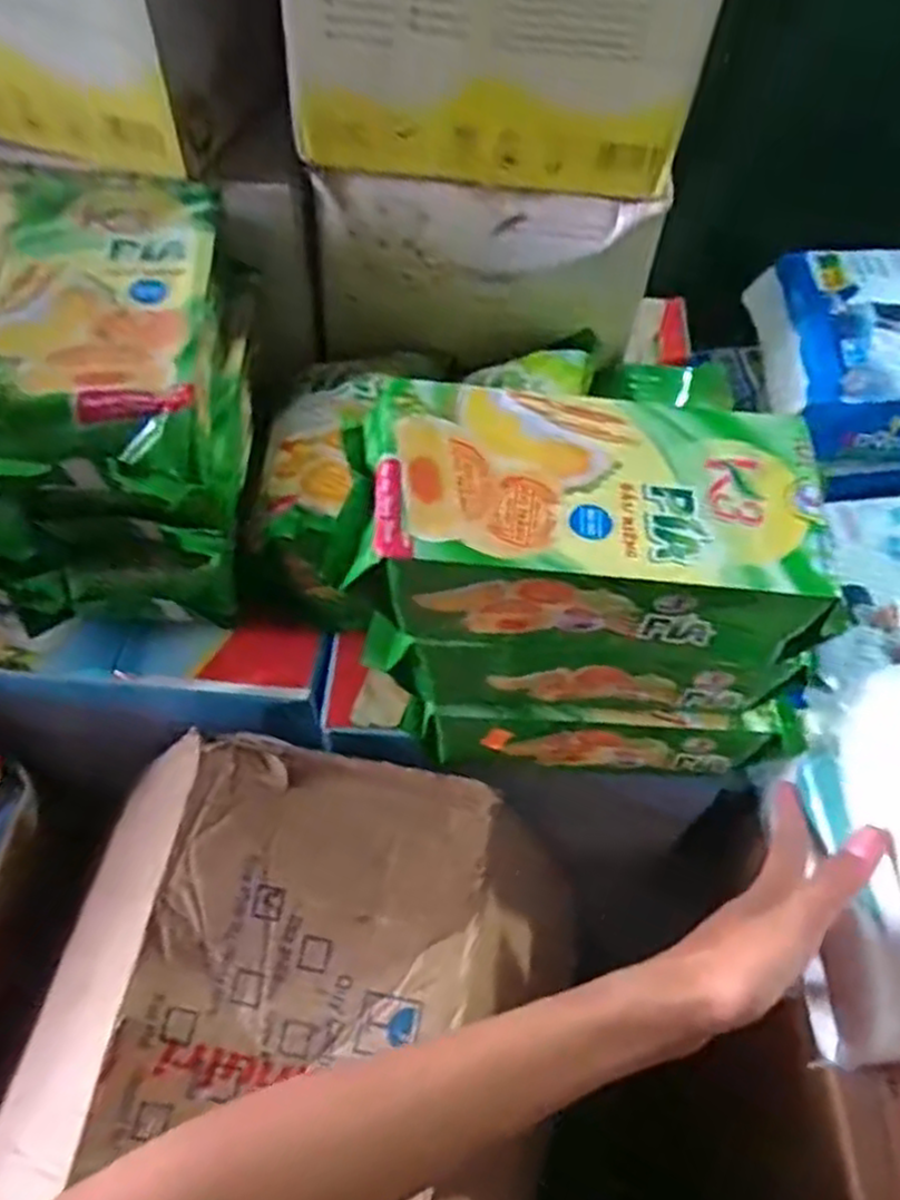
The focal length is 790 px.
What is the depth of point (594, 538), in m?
0.358
